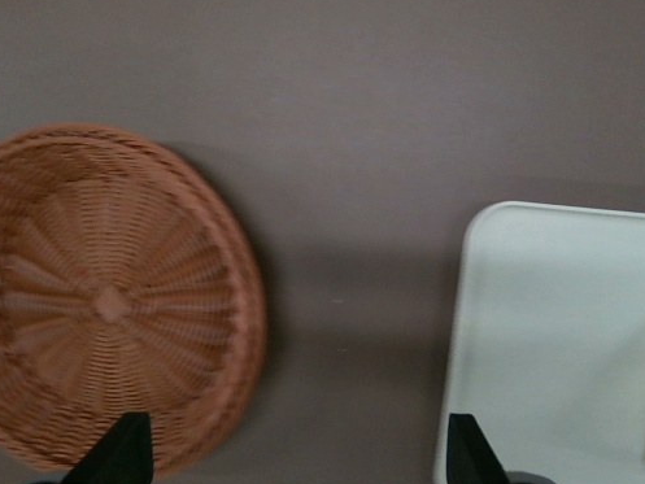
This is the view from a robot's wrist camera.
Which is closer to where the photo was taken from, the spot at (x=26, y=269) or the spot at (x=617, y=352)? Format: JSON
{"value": "spot at (x=617, y=352)"}
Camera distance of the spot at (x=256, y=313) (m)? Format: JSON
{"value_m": 0.377}
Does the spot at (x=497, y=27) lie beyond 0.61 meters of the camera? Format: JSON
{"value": false}
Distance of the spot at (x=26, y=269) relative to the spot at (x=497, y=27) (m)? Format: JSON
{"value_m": 0.444}
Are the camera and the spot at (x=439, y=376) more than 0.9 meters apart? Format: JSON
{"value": false}
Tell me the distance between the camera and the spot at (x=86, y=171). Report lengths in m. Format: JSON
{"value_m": 0.427}
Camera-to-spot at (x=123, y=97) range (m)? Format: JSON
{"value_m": 0.431}
